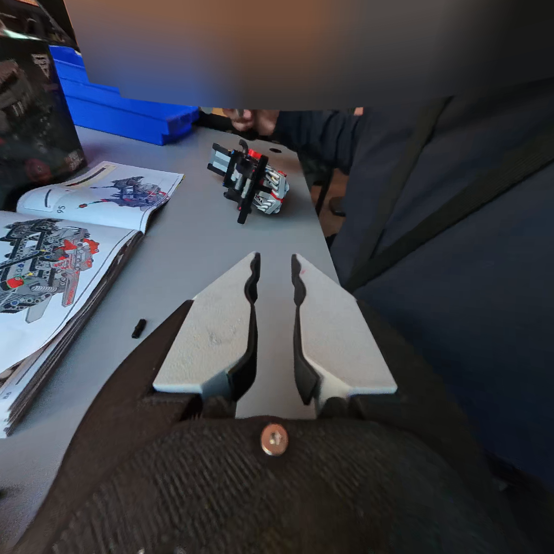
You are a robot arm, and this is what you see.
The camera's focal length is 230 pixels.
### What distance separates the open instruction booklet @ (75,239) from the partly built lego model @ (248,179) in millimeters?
190 mm.

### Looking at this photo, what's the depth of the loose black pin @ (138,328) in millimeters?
182 mm.

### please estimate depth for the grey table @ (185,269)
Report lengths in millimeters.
245 mm.

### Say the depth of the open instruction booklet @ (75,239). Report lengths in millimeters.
218 mm.

